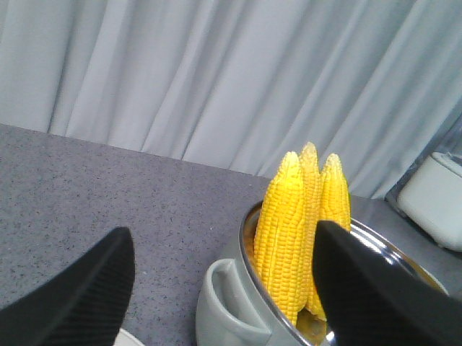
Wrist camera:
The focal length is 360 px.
Ignoring left-right and up-down, how far ahead of the fingers along the approach axis is the corn @ (279, 246)? A rough figure will do.
172 mm
Give me the side offset to the corn @ (279, 246), measured from the fingertips. A rough figure will do.
right 55 mm
